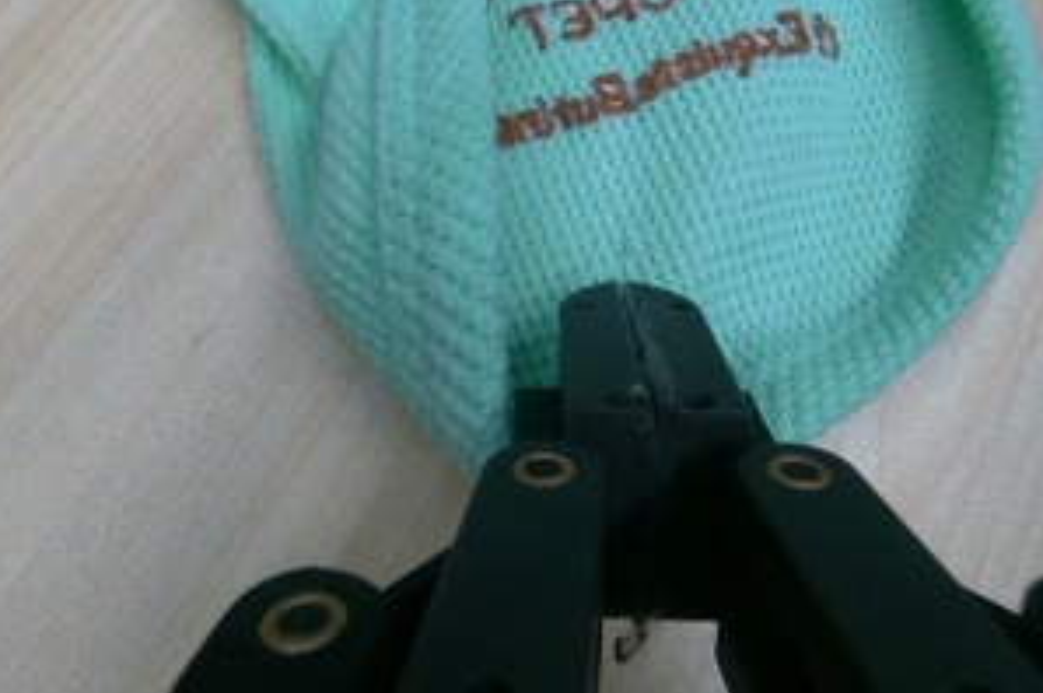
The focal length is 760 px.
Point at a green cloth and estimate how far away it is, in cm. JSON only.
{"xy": [677, 85], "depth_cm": 10.7}
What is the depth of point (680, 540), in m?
0.08
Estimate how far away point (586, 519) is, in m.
0.06
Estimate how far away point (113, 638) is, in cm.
9.7
